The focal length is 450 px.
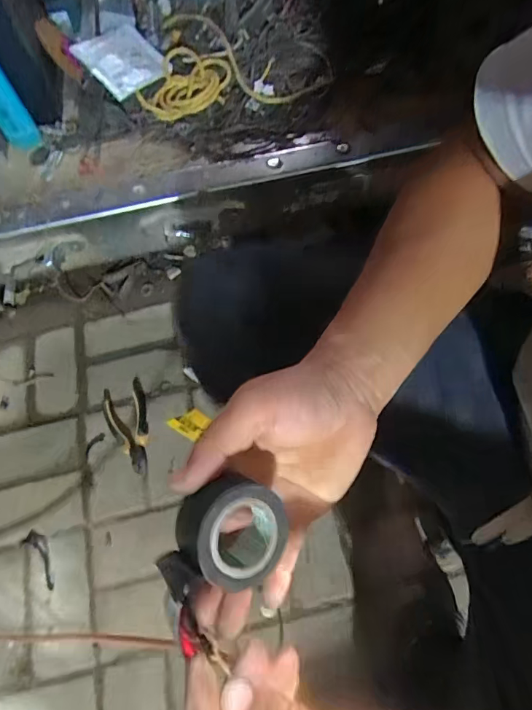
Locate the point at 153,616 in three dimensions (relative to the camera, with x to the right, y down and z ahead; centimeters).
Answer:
(-16.7, 38.8, 67.1)

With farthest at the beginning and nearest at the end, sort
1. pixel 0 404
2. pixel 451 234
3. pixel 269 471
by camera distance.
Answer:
pixel 0 404
pixel 451 234
pixel 269 471

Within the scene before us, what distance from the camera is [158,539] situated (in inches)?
28.51

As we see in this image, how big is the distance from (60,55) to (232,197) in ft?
1.111

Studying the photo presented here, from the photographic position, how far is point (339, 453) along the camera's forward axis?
0.253 m

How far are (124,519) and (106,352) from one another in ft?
1.018

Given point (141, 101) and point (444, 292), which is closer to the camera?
point (444, 292)

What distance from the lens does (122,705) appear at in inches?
24.85

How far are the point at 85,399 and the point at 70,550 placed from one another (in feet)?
0.843

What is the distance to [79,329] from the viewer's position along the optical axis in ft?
2.928

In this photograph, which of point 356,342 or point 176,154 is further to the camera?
point 176,154

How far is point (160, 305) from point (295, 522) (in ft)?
2.315

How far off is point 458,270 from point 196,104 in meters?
0.524

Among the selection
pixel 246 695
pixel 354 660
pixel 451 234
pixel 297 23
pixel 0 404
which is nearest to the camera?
pixel 246 695

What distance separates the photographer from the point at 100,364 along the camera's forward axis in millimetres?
856

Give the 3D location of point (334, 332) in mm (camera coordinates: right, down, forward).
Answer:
(42, -14, 277)

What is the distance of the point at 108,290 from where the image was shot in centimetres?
91.7

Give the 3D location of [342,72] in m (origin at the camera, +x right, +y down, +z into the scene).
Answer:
(0.113, -0.417, 0.668)

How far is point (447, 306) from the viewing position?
0.306 m

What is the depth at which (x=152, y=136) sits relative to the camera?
655 millimetres

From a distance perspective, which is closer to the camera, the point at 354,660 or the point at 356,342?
the point at 356,342

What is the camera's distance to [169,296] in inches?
36.27

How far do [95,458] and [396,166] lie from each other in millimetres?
667
